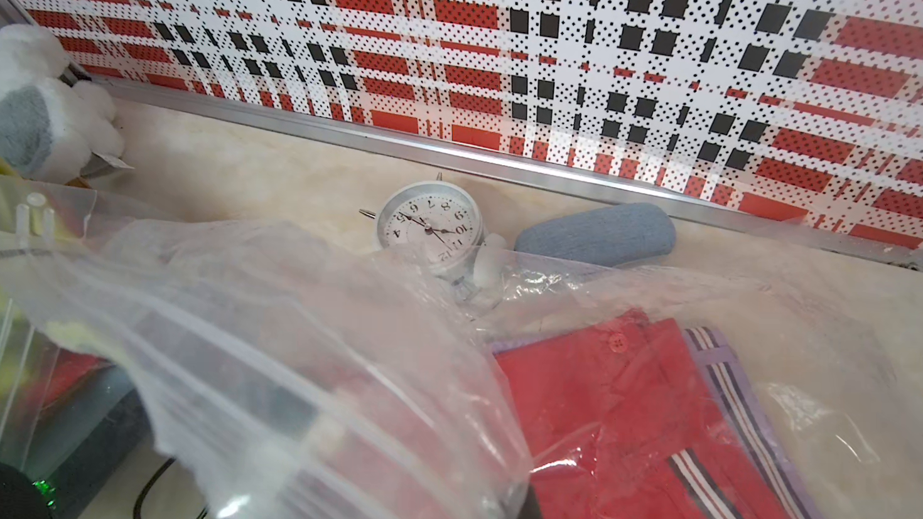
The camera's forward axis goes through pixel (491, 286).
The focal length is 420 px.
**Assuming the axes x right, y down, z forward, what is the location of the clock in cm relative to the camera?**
-6.9, -6.1, 42.2

